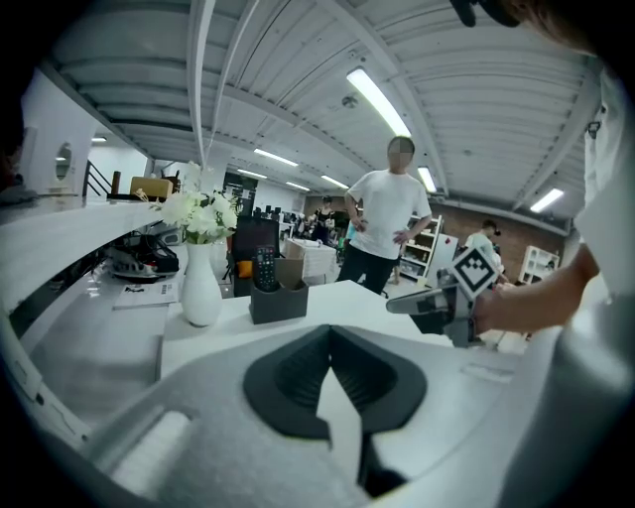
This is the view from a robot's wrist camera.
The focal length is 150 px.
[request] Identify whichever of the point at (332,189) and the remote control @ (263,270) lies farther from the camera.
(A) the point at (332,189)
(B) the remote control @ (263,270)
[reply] A
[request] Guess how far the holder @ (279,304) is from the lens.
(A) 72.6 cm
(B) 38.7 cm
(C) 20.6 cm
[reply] B
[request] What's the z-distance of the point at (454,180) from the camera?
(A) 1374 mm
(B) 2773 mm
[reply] B
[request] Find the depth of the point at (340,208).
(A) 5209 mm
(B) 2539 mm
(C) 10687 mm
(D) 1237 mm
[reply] A
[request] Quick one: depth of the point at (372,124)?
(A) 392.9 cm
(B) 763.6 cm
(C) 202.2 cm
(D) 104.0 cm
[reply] C
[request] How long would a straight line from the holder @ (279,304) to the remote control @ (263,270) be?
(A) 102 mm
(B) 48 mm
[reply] A
